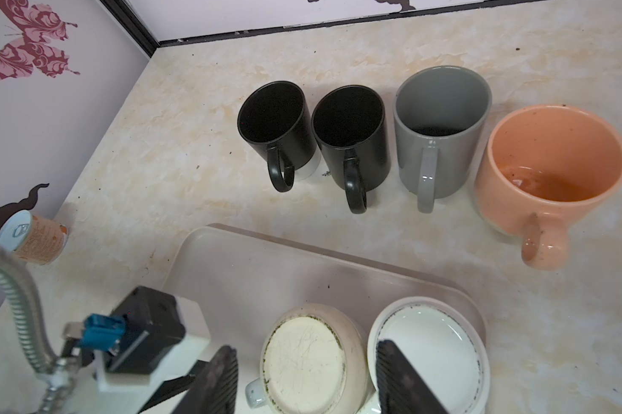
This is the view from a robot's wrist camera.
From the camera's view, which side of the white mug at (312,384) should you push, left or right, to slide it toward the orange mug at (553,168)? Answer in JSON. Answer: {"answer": "left"}
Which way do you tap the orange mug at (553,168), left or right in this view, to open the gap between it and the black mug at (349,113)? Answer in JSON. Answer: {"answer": "right"}
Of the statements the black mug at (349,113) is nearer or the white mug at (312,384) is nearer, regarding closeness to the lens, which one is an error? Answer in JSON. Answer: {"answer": "the black mug is nearer"}
